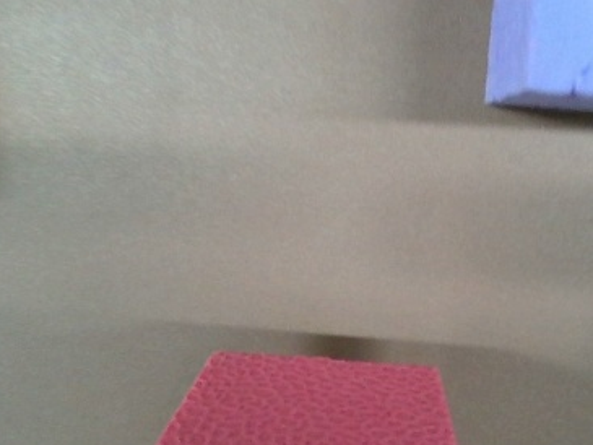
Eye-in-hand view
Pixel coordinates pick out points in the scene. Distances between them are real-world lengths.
Straight-line distance, the spot at pixel (21, 250) to the spot at pixel (325, 120): 11.2 centimetres.
Straight-line distance, the spot at pixel (400, 262) to the spot at pixel (564, 207): 5.3 centimetres.
Straight-line distance, the spot at pixel (277, 57) to the spot at pixel (202, 247): 6.5 centimetres.
The camera depth at the spot at pixel (277, 57) is 19.7 centimetres.
Along the camera's viewing axis, the spot at pixel (202, 247) is 21.0 centimetres out.
Looking through the camera, the spot at pixel (564, 207) is about 18.8 centimetres away.
